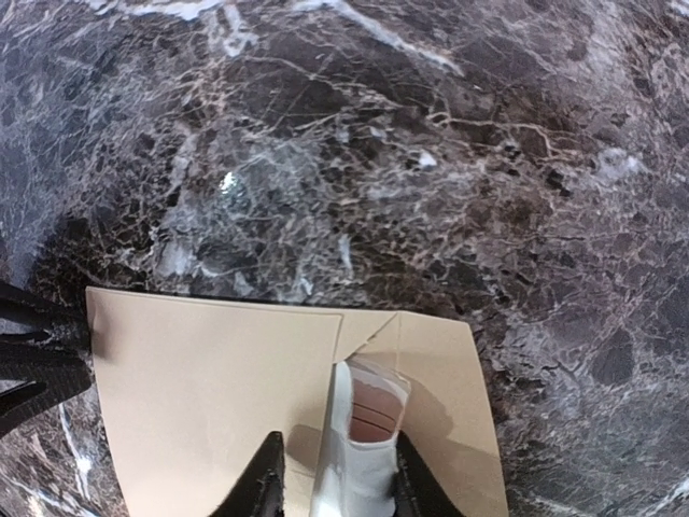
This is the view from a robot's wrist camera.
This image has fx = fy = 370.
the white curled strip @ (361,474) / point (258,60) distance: 0.12 m
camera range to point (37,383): 0.09 m
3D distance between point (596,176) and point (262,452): 0.11 m
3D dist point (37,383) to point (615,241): 0.18 m
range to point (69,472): 0.13 m
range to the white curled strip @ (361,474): 0.08 m
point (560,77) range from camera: 0.08 m
